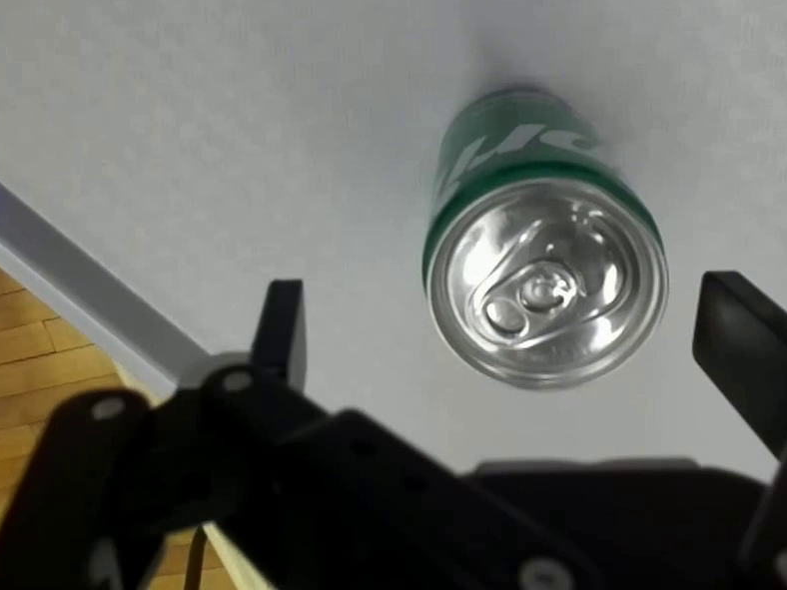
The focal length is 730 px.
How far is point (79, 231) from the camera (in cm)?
29.6
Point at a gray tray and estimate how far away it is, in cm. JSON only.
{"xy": [173, 54], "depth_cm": 26.7}
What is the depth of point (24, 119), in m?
0.284
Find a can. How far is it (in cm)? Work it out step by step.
Position in the image: (545, 267)
Opposite edges: (430, 311), (622, 183)
Apparent span = √((622 − 430)² + (311 − 183)²) = 231 px
Physical span ≈ 5.2 cm
Depth = focal length × physical span / apparent span = 730 × 5.2 / 231 = 16.4 cm
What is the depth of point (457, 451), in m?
0.307
